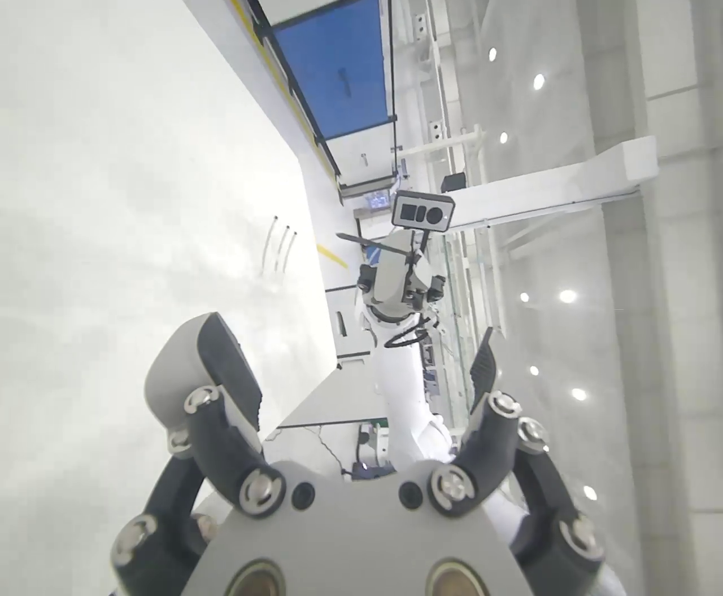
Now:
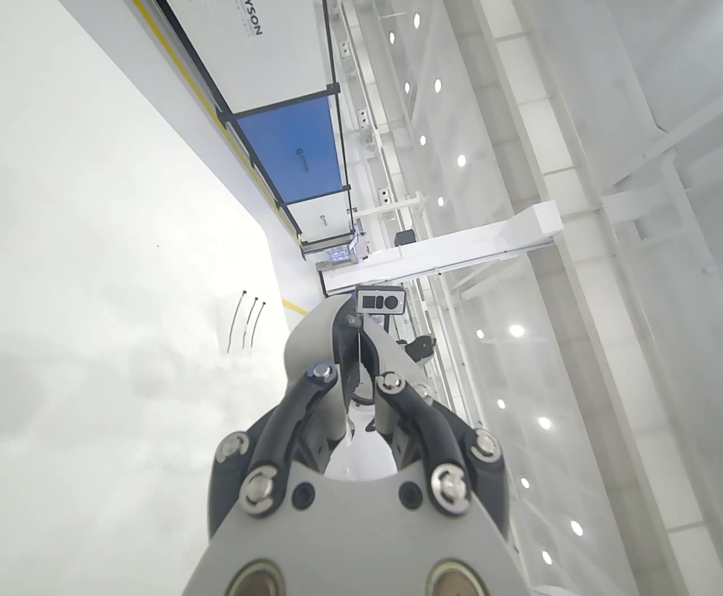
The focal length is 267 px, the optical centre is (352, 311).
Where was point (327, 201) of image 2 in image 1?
[370, 135]
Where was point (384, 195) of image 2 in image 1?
[435, 130]
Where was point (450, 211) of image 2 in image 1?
[514, 150]
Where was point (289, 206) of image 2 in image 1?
[328, 142]
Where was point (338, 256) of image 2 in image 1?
[378, 202]
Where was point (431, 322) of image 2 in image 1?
[471, 281]
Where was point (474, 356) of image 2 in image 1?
[513, 320]
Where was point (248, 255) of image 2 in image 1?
[282, 182]
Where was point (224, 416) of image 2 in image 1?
[253, 337]
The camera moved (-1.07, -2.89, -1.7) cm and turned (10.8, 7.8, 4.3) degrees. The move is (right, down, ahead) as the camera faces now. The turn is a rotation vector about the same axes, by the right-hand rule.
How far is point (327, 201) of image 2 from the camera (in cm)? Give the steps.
Same point in image 1: (370, 135)
Lens distortion: small
Corrected for the turn = (370, 135) rotated by (-10.8, -7.8, -4.3) degrees = (323, 200)
Disparity in x = 323 - 327 = -4 px, too small to triangulate
Depth by eye ~ 313.3 cm
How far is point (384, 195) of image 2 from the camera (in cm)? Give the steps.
Same point in image 1: (435, 130)
Lens distortion: small
Corrected for the turn = (435, 130) rotated by (-10.8, -7.8, -4.3) degrees = (380, 196)
Disparity in x = 380 - 384 = -4 px, too small to triangulate
Depth by eye ~ 481.9 cm
